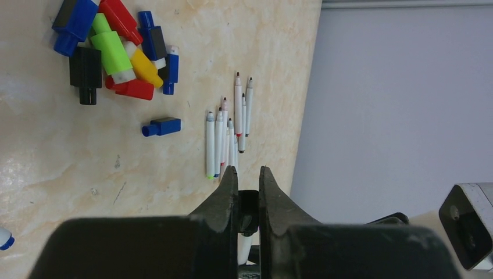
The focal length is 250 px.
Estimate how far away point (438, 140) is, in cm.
64.7
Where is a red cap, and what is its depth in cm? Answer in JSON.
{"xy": [122, 22], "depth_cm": 15.9}
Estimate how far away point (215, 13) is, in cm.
26.5
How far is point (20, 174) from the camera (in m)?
0.134
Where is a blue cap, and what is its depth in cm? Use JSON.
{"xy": [146, 20], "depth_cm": 17.9}
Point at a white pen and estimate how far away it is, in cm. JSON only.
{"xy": [209, 128], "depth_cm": 28.9}
